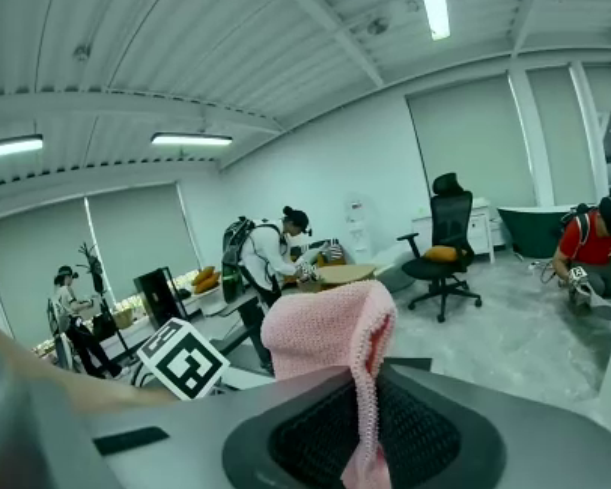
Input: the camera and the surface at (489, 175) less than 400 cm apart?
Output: Yes.
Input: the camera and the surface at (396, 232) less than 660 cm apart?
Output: Yes.
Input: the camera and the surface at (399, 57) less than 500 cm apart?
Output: Yes.
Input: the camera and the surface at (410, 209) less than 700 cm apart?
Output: Yes.
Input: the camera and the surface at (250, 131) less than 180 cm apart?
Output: No.
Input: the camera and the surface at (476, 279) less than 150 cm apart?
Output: No.
